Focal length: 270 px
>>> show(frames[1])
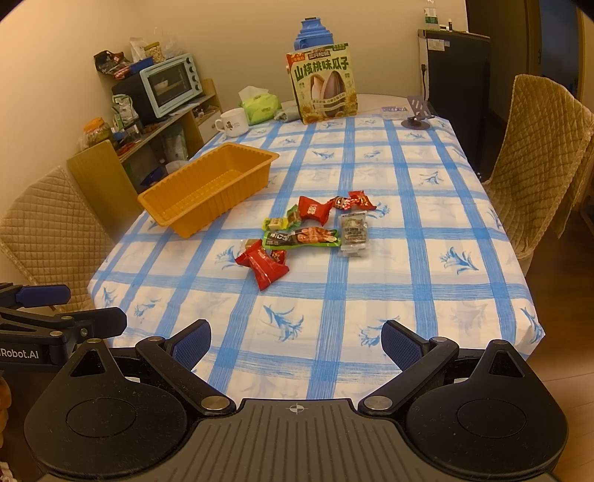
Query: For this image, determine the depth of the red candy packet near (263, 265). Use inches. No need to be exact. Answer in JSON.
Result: {"answer_in": 15}
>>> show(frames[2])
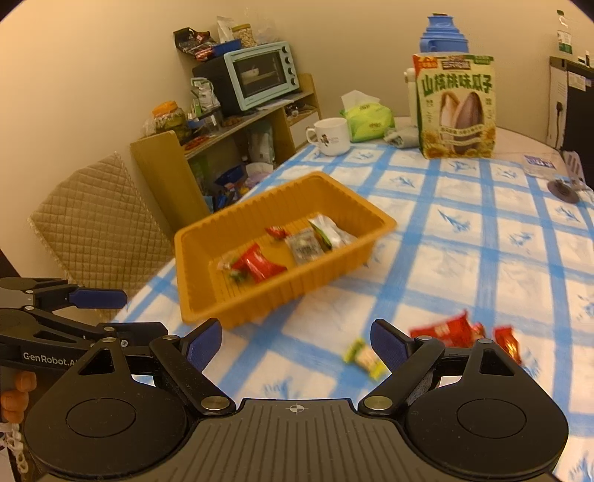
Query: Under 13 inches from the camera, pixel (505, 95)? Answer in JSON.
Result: {"answer": false}
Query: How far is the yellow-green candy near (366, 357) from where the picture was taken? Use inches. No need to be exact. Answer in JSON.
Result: {"answer_in": 10}
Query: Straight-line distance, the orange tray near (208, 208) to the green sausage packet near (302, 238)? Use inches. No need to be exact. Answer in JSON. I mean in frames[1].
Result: {"answer_in": 8}
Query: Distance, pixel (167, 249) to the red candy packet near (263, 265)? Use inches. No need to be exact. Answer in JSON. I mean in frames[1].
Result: {"answer_in": 9}
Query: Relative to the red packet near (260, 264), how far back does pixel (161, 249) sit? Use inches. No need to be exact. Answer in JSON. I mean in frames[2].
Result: {"answer_in": 26}
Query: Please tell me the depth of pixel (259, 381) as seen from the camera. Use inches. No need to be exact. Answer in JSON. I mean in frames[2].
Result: {"answer_in": 11}
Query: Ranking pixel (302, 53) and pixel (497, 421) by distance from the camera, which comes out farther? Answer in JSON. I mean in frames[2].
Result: {"answer": "pixel (302, 53)"}
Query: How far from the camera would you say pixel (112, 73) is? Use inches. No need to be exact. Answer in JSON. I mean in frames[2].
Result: {"answer_in": 31}
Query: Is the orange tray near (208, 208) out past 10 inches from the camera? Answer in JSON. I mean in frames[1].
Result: {"answer": true}
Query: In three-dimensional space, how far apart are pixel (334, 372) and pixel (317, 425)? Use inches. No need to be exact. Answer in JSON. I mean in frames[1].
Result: {"answer_in": 10}
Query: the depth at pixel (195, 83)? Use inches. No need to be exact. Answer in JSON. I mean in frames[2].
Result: {"answer_in": 41}
